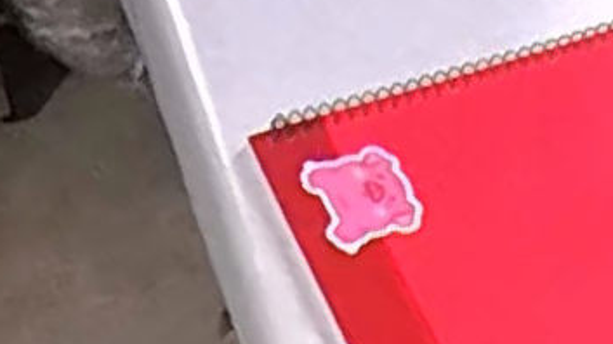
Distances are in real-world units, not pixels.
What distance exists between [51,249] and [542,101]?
96.1cm

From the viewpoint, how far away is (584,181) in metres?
0.471

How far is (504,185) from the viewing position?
470 millimetres

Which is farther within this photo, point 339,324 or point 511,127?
point 511,127

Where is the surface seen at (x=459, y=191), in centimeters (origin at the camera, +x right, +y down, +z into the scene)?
(5.7, 0.7, 46.8)

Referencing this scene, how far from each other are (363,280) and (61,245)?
975mm

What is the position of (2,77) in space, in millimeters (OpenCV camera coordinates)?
(-347, -108, 1453)

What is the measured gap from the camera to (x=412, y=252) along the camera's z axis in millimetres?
453

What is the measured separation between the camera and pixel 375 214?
0.460 meters

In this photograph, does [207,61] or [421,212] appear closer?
[421,212]

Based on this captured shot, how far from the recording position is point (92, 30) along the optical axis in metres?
1.418

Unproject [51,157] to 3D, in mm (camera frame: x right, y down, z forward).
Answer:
(-288, -17, 1432)

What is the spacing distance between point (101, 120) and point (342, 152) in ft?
3.284

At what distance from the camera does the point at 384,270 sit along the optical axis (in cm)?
44.8

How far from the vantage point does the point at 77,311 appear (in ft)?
4.386

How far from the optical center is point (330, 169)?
46.9 cm

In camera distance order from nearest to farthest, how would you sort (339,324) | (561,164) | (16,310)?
(339,324) → (561,164) → (16,310)

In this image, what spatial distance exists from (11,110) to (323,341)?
110.0cm

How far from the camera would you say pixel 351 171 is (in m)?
0.470

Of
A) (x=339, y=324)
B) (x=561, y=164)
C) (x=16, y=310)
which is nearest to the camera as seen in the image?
(x=339, y=324)

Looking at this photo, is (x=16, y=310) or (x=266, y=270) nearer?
(x=266, y=270)

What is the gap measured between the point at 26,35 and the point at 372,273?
41.69 inches

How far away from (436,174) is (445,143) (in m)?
0.015
